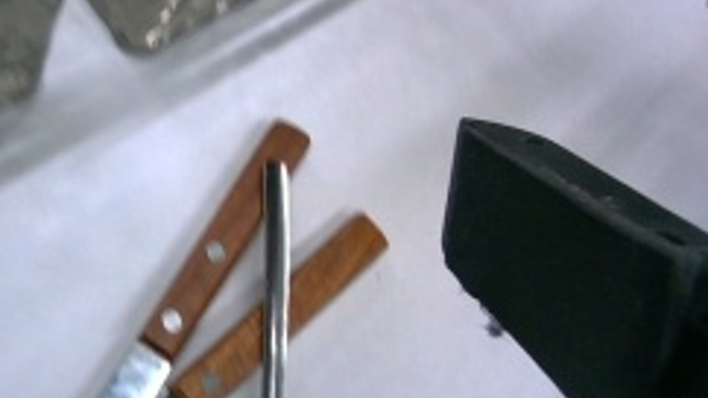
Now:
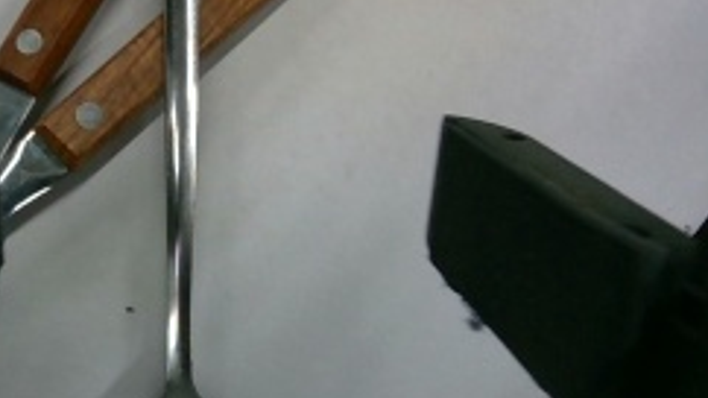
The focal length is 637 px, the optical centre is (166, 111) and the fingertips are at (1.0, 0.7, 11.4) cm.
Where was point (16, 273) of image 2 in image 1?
out of view
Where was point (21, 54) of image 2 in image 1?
[165, 328]
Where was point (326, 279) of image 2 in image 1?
out of view
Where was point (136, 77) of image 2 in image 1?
[242, 355]
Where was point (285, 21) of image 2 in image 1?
[338, 318]
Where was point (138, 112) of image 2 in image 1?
[242, 382]
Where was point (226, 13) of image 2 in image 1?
[302, 310]
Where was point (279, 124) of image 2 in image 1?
[331, 397]
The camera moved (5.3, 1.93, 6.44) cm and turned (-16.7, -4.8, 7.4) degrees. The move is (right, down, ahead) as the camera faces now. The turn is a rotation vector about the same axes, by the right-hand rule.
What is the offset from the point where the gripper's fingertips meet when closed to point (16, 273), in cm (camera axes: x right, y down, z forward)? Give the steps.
Match in image 1: out of view, so can't triangulate
Depth ≈ 14.2 cm
Right of the camera = (x − centre x) × depth / focal length = (16 − 166) × 14.2 / 637 = -3.3 cm
Down from the camera = (y − centre y) × depth / focal length = (273 − 111) × 14.2 / 637 = 3.6 cm
Offset = (right, down, depth) − fingertips = (-3.3, 3.6, 14.2) − (1.0, 0.7, 11.4) = (-4.3, 2.9, 2.8) cm
Between the fingers? no
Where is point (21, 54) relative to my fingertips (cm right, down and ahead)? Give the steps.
Match in image 1: (165, 328)
Lens distortion: small
Corrected for the turn = (165, 328) rotated by (16.7, 4.8, -7.4) degrees = (232, 130)
Disparity in x = 232 − 21 = 211 px
Pixels from centre = 232 − 166 = 66 px
Depth = (focal length × move right − pixels from centre × move ahead) / disparity = (637 × 5.3 − 66 × 6.44) / 211 = (3376.1 − 425.04) / 211 = 2951.06 / 211 = 14.0 cm
Right of the camera = (x − centre x) × depth / focal length = (21 − 166) × 14.0 / 637 = -3.2 cm
Down from the camera = (y − centre y) × depth / focal length = (54 − 111) × 14.0 / 637 = -1.3 cm
Offset = (right, down, depth) − fingertips = (-3.2, -1.3, 14.0) − (1.0, 0.7, 11.4) = (-4.2, -2.0, 2.6) cm
Between the fingers? no
